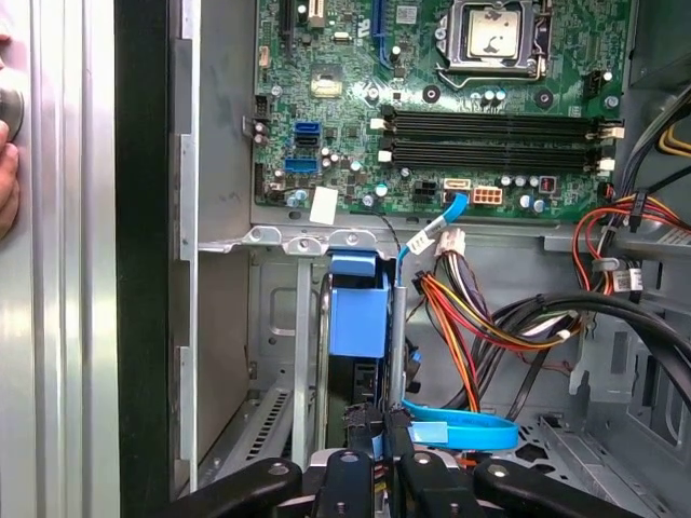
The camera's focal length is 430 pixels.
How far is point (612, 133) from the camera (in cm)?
27.4
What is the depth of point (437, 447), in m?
0.158
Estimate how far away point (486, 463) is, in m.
0.110
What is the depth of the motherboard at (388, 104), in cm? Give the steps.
Physical span ≈ 25.1 cm
Opposite edges: (255, 100), (617, 111)
Span in the image = sqrt((617 - 255)^2 + (111 - 100)^2) = 362 px
Depth = focal length * physical span / span in the image = 430 * 25.1 / 362 = 29.8 cm
